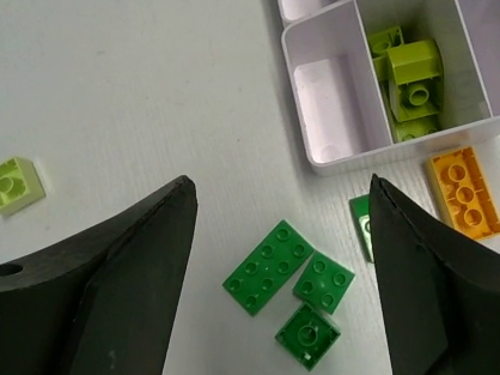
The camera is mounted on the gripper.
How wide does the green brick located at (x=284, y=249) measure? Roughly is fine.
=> 3cm.
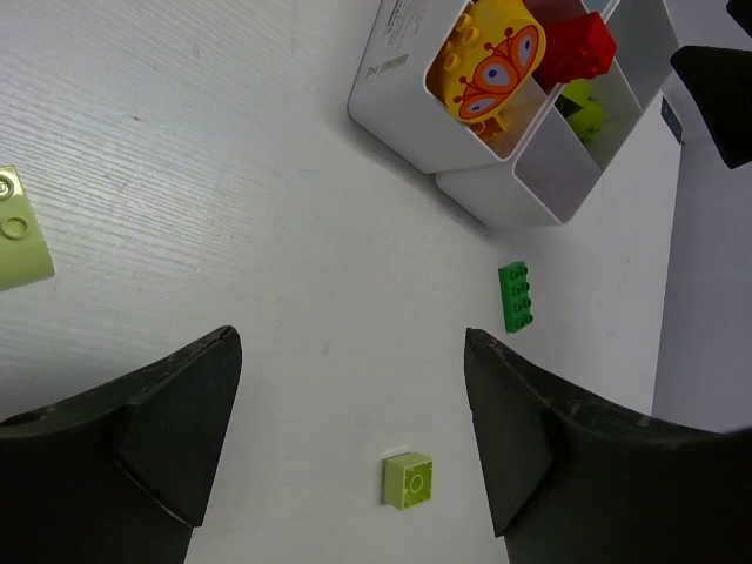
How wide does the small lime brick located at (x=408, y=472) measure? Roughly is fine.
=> 4cm.
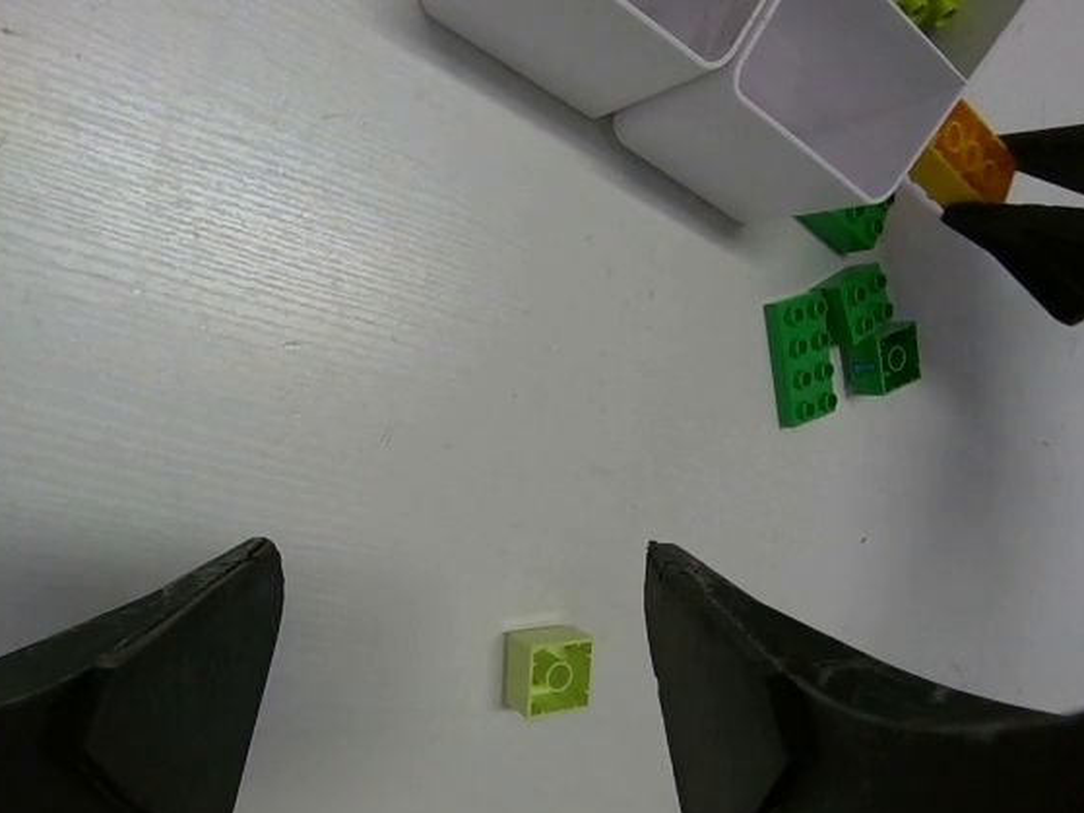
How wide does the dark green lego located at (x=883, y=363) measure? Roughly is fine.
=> 4cm.
